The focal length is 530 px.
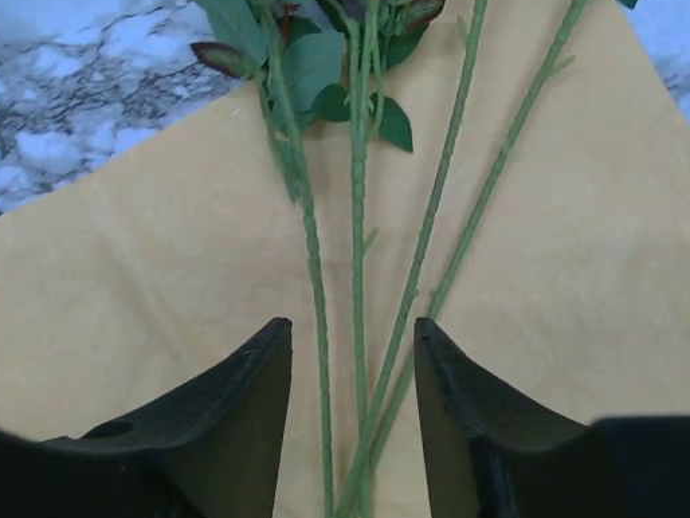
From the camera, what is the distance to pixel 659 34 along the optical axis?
242mm

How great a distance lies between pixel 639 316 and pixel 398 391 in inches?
4.81

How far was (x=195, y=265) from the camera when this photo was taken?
0.28 m

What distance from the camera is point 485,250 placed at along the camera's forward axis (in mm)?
256

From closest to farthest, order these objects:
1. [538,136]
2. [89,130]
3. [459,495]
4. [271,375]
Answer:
[459,495]
[271,375]
[538,136]
[89,130]

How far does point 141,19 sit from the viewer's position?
28.7cm

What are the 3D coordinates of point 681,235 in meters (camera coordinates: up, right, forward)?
(0.011, 0.159, 0.240)

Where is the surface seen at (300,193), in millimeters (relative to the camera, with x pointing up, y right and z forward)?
(31, -21, 250)

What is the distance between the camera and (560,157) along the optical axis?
0.817ft

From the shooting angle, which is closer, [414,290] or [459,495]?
[459,495]

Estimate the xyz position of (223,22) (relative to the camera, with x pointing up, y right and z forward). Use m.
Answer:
(0.110, -0.056, 0.248)

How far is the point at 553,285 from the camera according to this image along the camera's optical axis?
0.821 feet

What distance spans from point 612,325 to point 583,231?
0.155ft

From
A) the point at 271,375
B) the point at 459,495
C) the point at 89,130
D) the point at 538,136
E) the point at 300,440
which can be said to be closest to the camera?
the point at 459,495

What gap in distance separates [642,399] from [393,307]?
127mm

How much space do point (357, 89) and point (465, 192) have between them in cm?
7.2

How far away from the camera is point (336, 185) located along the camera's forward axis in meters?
0.27

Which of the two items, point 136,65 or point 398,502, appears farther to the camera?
point 136,65

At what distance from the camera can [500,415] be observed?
0.08 m

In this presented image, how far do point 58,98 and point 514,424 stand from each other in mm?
308

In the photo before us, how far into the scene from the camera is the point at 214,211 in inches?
11.01

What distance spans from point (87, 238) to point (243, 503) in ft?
0.78
